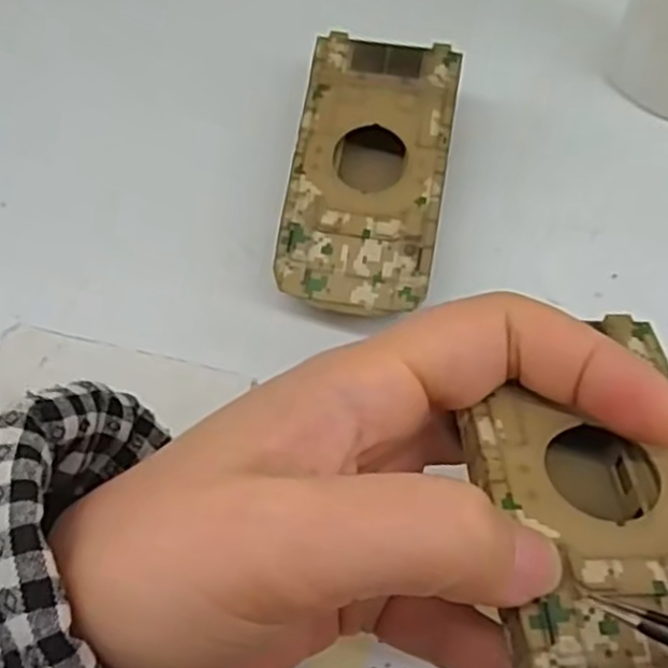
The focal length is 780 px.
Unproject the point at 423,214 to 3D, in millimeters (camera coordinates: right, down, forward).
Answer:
(29, -36, 257)

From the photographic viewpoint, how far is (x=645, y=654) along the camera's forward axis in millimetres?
135

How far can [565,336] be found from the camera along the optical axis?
163 mm

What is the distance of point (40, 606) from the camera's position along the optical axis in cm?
12.5

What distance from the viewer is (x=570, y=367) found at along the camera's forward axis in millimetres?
161

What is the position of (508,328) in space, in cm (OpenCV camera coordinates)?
(3.7, 0.0, 16.7)

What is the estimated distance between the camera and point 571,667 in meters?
0.13

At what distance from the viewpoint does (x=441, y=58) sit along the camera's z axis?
0.915ft

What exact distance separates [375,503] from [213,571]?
0.092 ft

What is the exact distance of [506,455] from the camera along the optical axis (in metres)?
0.16

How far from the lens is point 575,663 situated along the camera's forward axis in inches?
5.24

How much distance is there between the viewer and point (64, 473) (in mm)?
170

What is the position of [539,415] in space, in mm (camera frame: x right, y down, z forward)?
(46, 19, 172)
